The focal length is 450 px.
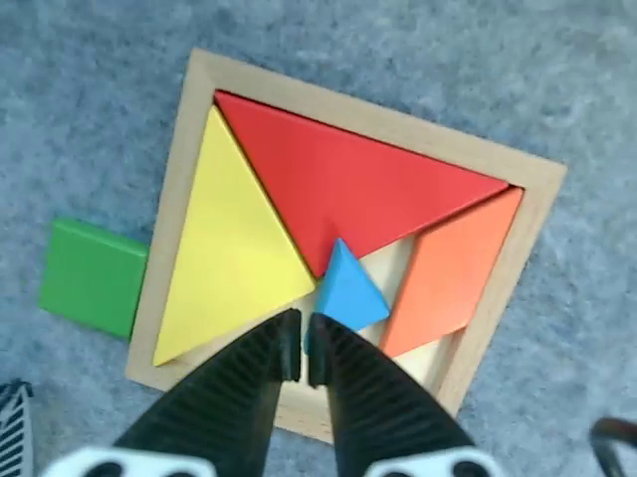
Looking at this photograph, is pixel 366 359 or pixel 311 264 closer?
pixel 366 359

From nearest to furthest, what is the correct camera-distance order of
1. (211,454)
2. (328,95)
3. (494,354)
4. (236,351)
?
1. (211,454)
2. (236,351)
3. (328,95)
4. (494,354)

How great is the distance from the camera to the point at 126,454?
0.074 meters

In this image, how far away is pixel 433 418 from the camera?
88 millimetres

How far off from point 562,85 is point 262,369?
0.121m

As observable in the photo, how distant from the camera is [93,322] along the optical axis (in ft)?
0.517

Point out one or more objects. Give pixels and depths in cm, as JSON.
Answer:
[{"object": "large yellow triangle", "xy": [224, 248], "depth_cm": 14.8}, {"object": "large red triangle", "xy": [349, 184], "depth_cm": 14.0}, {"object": "square wooden tray", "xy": [378, 125], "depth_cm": 13.6}, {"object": "small light-blue triangle", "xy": [349, 288], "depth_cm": 14.4}, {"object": "orange parallelogram", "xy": [454, 269], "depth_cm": 14.4}]

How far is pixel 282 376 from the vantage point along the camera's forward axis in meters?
0.110

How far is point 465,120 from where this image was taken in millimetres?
142

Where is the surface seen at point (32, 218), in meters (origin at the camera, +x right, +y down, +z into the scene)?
(-0.105, -0.007, 0.159)

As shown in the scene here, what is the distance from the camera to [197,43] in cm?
14.1

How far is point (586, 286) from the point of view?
5.97 inches

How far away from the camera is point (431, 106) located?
141 millimetres

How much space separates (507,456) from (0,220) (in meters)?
0.205

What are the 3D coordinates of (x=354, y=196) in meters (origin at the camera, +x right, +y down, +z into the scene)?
(0.008, -0.013, 0.141)

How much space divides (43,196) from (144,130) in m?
0.044

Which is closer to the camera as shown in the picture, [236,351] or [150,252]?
[236,351]

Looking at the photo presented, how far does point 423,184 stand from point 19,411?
0.155 meters
